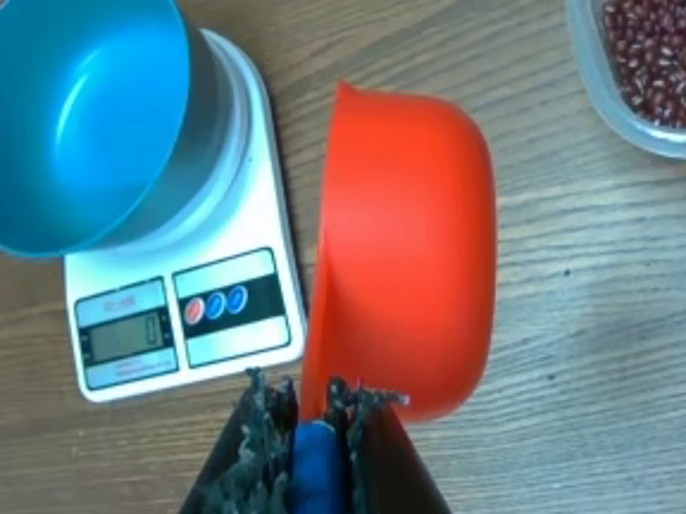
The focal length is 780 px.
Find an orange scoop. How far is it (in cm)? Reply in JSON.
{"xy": [401, 322], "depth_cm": 11.3}
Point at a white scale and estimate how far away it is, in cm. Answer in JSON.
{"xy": [184, 298], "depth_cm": 44.7}
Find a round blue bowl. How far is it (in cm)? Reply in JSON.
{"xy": [84, 113], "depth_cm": 48.4}
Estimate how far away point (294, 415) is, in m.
0.083
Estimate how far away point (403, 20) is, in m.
0.458
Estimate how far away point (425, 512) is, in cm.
6.3
